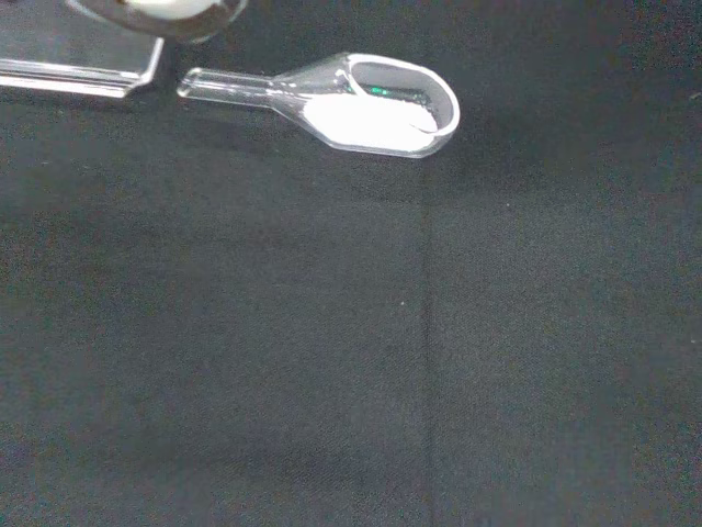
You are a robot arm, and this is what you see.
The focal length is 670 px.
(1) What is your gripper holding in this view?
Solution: No gripper fingers are clearly visible, so I can't see it holding anything.
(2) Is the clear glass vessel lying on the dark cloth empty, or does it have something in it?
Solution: It has something in it
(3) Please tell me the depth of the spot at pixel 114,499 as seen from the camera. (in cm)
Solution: Approximately 19.5 centimetres.
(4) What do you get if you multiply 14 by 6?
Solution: Multiplying 14 by 6 gives 84.
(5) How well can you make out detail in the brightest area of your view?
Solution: Hardly at all, because the brightest white area is overexposed and the image is a bit grainy.
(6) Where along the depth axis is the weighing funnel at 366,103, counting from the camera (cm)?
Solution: The camera is 25.9 centimetres from the weighing funnel at 366,103.
